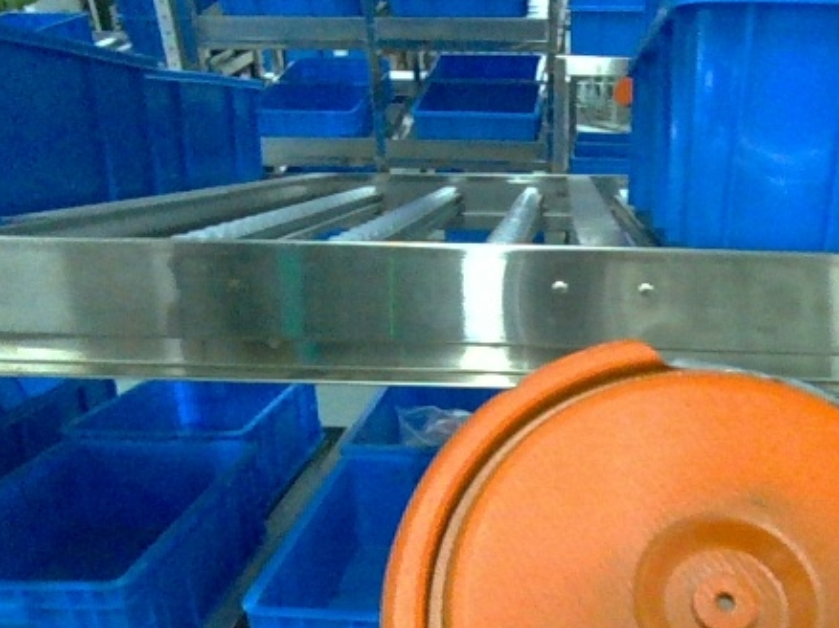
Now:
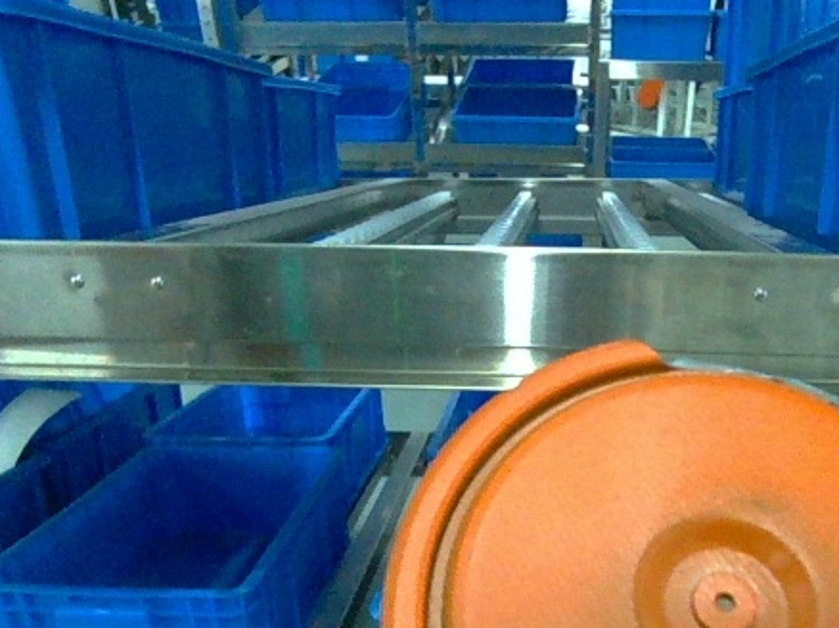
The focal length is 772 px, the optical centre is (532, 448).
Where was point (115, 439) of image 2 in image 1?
[40, 433]
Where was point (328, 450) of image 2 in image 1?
[243, 445]
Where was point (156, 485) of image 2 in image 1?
[70, 479]
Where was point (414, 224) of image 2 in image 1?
[317, 219]
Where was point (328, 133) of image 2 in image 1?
[249, 127]
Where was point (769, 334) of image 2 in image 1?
[573, 326]
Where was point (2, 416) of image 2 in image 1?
out of view
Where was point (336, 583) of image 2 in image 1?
[244, 576]
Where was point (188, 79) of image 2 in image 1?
[51, 71]
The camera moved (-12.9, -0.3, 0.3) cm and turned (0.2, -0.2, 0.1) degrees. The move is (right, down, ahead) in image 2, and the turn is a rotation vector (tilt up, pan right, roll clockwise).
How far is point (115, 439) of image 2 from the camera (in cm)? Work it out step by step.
Same point in image 1: (40, 433)
Lens distortion: small
Corrected for the turn = (40, 433) rotated by (-0.2, 0.2, -0.1) degrees = (44, 437)
Disparity in x = 44 - 115 = -71 px
Pixels from centre = 44 - 532 = -488 px
Depth = (focal length * move right - pixels from centre * move ahead) / disparity = (772 * (-12.9) - (-488) * 0.3) / (-71) = (-9958.8 - (-146.4)) / (-71) = -9812.4 / (-71) = 138.2 cm
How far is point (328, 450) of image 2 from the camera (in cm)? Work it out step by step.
Same point in image 1: (243, 445)
Lens distortion: small
Corrected for the turn = (243, 445) rotated by (-0.2, 0.2, -0.1) degrees = (246, 448)
Disparity in x = 246 - 328 = -82 px
Pixels from centre = 246 - 532 = -286 px
Depth = (focal length * move right - pixels from centre * move ahead) / disparity = (772 * (-12.9) - (-286) * 0.3) / (-82) = (-9958.8 - (-85.8)) / (-82) = -9873 / (-82) = 120.4 cm
